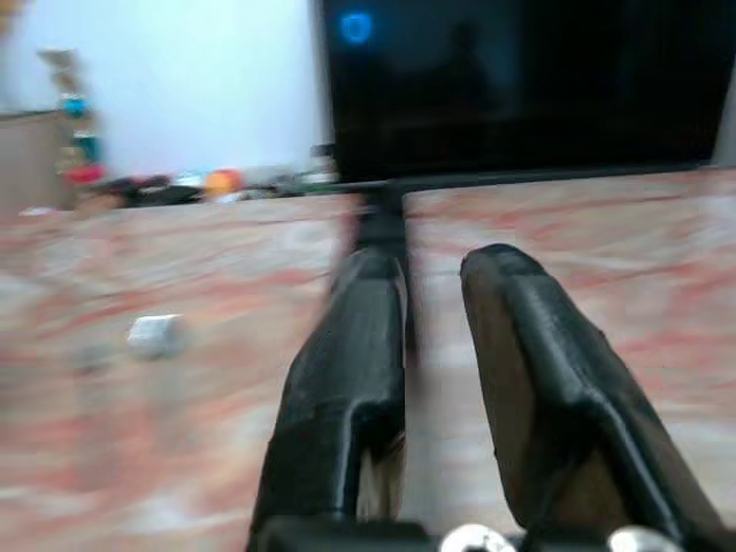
Which is more close to camera, the spot at x=81, y=528 or the spot at x=138, y=391? -> The spot at x=81, y=528.
what is distance of the spot at x=511, y=232 to the camera -> Approx. 65.0cm.
camera to the spot at x=59, y=304 distance pls -> Approx. 53.9cm.
what is distance of the spot at x=679, y=405 to the camera -> Approx. 31.3cm.
Can you tell how far the spot at x=676, y=391 is from the camera? -> Approx. 32.4cm.
how far away is the spot at x=562, y=266 from the camera in this shot -> Approx. 51.5cm.
The spot at x=511, y=232 and the spot at x=679, y=405: distance? -> Approx. 36.9cm.
